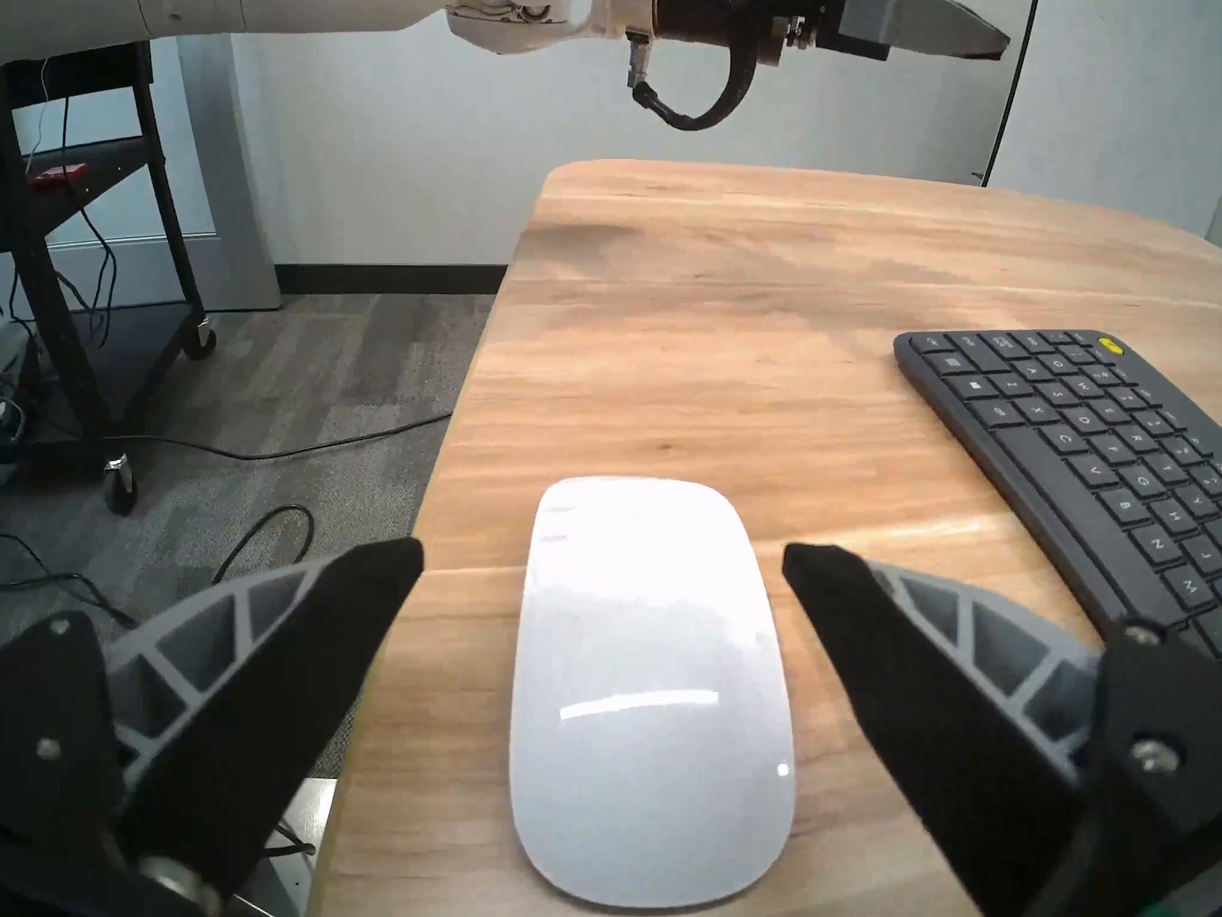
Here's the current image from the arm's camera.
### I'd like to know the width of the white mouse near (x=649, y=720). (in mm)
58 mm

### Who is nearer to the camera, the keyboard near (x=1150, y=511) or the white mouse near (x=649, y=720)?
the white mouse

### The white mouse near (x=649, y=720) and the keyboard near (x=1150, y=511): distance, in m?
0.186 m

